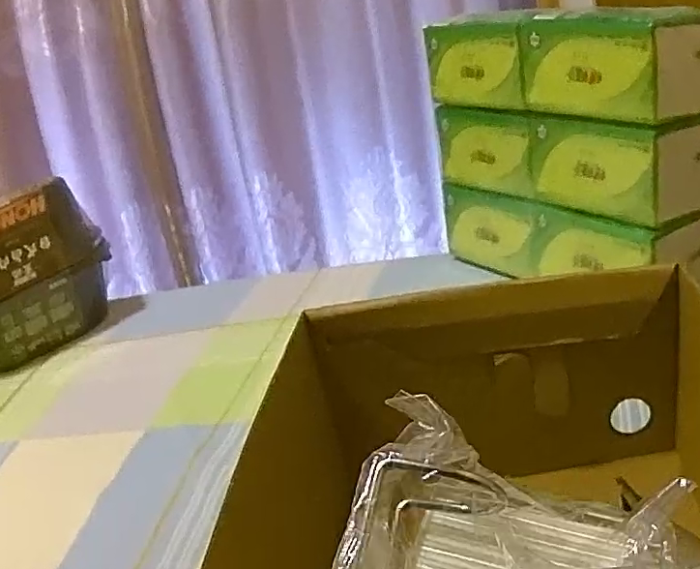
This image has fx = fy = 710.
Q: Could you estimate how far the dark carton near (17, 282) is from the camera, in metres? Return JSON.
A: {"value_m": 0.73}
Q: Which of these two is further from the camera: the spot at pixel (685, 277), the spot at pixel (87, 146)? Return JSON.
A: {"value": "spot at pixel (87, 146)"}
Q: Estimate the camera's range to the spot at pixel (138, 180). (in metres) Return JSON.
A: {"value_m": 1.65}
